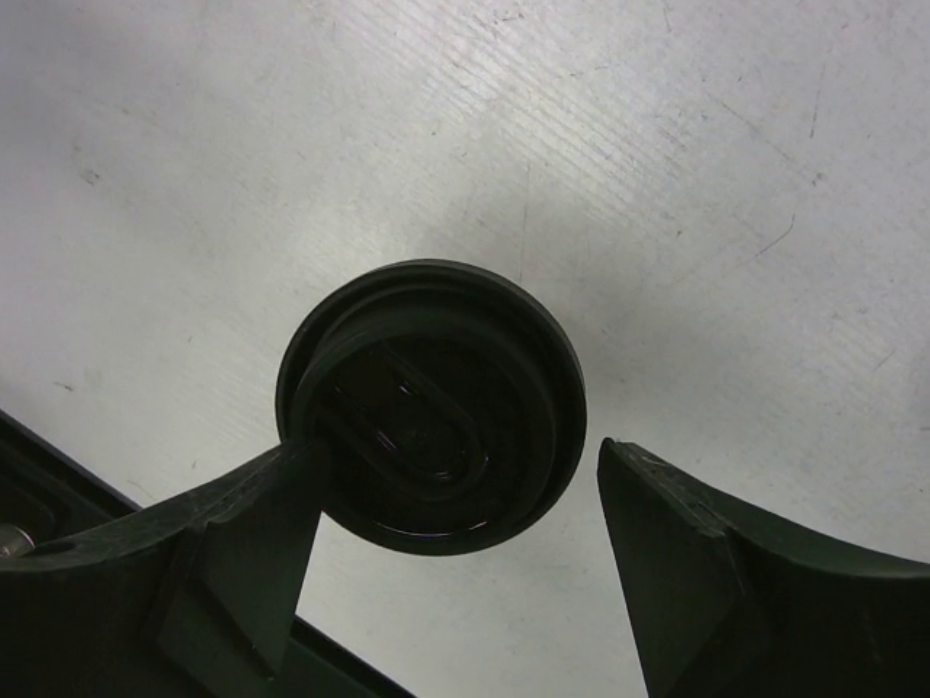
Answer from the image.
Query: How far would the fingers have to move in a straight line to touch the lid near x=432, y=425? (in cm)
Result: 0.5 centimetres
